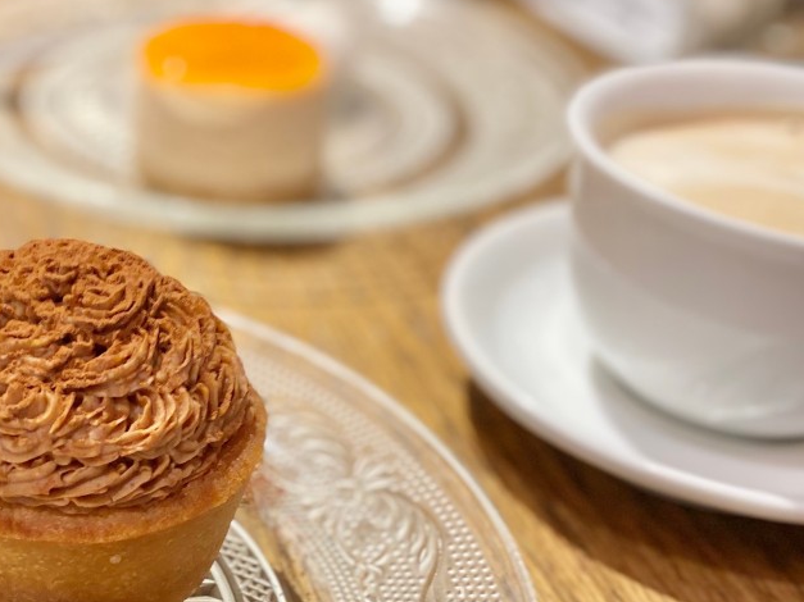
length estimate for the orange glaze topping @ (232, 55)	5.1 cm
further back: the clear glass plate @ (376, 31) or the mont blanc tart @ (76, 436)	the clear glass plate
real distance the clear glass plate @ (376, 31) to the orange glaze topping @ (232, 55)	10.0 cm
